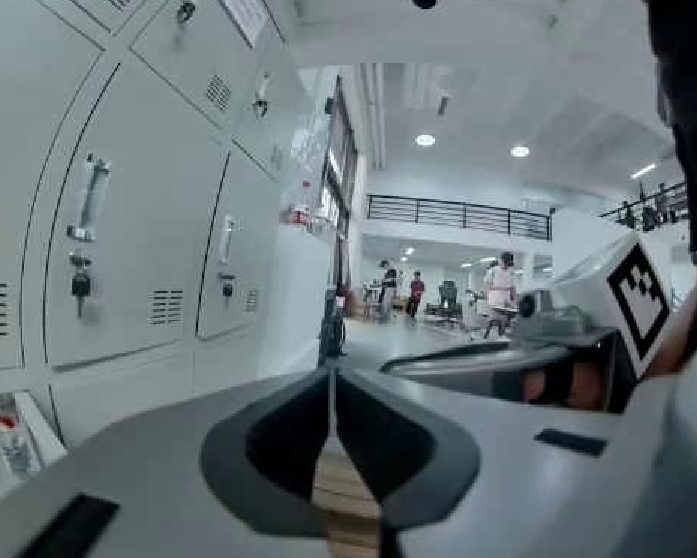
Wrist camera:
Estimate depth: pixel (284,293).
74.4 centimetres

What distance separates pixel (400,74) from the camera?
295.1 centimetres

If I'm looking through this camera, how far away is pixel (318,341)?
116.9 centimetres

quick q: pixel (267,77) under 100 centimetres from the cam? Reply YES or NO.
YES

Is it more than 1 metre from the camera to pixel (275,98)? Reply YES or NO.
NO

